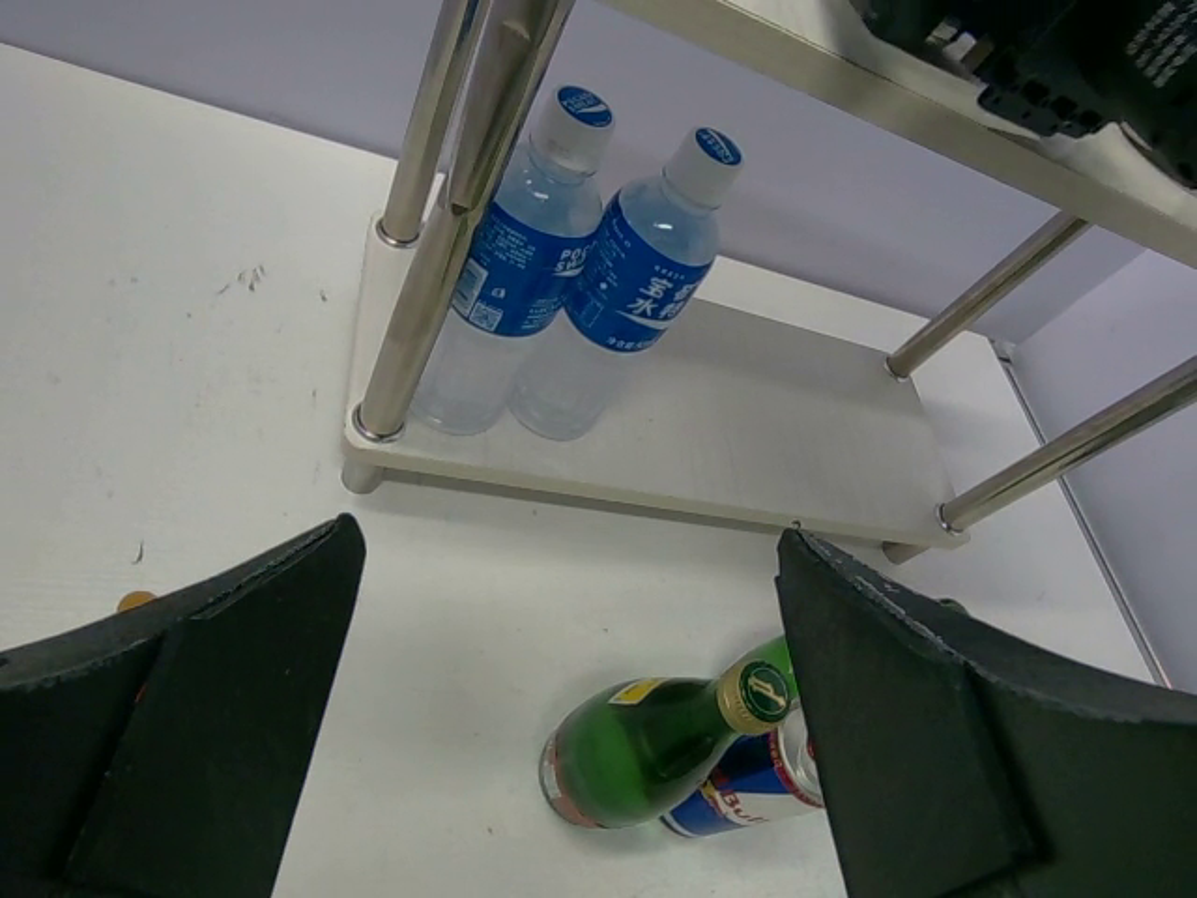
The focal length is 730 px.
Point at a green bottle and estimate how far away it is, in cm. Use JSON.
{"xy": [646, 739], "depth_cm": 33.6}
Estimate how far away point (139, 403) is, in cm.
43.4
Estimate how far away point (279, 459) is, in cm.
45.4
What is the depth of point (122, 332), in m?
0.453
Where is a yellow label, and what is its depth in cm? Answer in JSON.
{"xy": [633, 693], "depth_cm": 36.0}
